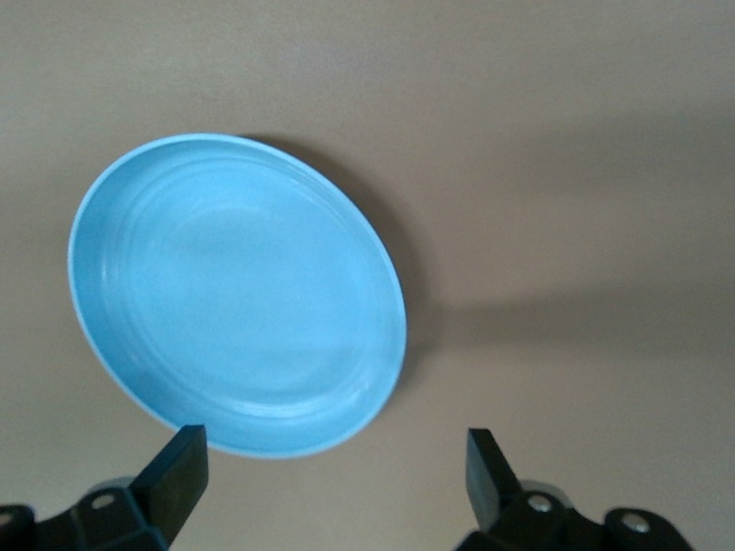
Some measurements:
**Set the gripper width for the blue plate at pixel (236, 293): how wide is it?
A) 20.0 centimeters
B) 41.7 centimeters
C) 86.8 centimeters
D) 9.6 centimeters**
A)

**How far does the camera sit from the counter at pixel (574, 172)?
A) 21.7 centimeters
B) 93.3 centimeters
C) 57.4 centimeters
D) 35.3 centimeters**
A)

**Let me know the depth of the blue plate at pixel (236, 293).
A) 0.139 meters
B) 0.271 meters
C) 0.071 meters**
B)

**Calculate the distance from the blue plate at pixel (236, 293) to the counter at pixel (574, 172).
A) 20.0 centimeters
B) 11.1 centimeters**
A)

